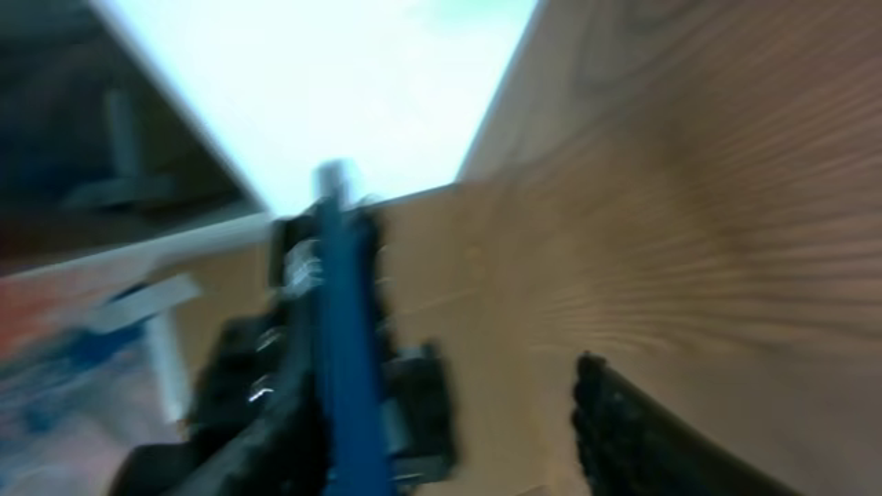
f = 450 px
Operator: depth of the phone at pixel (352, 360)
I need it in inches. Format: JSON
Robot: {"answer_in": 3.8}
Operator: The gripper should point straight at the phone at pixel (352, 360). How far must it move in each in-plane direction in inches? Format: JSON Count right and down as positive.
Robot: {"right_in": -0.7, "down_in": -0.3}
